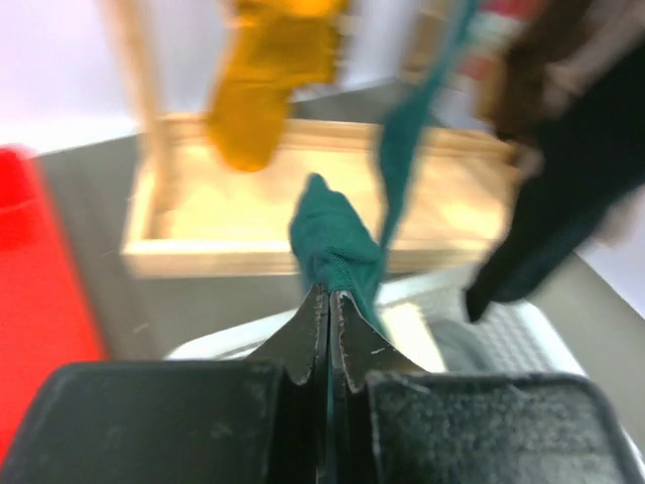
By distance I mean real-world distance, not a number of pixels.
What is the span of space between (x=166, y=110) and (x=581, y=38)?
0.55 metres

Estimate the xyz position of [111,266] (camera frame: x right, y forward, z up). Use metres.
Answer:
(-0.250, 0.452, -0.028)

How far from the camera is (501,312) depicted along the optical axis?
1.336 ft

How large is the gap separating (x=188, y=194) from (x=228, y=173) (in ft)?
0.21

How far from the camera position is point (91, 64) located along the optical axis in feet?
1.68

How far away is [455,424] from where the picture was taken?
3.1 cm

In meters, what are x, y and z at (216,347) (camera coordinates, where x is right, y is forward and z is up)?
(-0.090, 0.316, -0.084)

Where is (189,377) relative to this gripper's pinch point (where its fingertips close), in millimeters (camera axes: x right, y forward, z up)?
(-13, -116, 8)

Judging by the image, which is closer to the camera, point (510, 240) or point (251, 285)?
point (510, 240)

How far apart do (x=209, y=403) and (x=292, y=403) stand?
0.01m

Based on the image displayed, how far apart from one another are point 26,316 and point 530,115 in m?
0.60

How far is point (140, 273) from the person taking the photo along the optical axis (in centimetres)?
44.4

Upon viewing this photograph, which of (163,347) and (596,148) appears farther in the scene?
(163,347)

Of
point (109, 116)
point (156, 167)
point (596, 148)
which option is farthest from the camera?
point (109, 116)

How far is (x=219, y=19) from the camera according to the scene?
551 millimetres

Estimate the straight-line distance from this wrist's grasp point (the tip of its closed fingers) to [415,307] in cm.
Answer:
25.4

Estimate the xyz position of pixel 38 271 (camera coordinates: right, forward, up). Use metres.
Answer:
(-0.318, 0.428, -0.032)

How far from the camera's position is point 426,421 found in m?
0.03

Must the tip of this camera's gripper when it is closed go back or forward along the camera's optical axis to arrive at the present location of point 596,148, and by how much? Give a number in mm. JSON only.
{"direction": "forward", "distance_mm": 70}

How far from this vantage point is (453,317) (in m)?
0.44

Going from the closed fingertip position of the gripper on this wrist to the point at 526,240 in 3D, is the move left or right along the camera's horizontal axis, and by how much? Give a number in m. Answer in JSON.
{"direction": "right", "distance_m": 0.139}

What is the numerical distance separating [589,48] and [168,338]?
49.7cm

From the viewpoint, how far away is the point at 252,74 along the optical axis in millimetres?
358

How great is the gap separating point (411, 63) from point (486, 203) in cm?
35.4

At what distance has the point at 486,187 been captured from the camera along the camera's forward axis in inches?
25.02

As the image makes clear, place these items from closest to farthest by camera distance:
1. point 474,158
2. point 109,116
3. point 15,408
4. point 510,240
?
point 510,240, point 15,408, point 109,116, point 474,158
